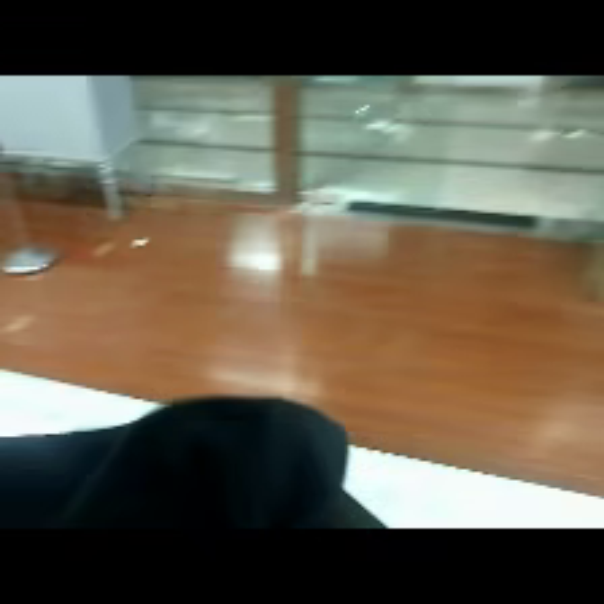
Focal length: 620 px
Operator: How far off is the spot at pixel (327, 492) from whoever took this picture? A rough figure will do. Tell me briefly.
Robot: In this image, the depth of the spot at pixel (327, 492) is roughly 6 in.
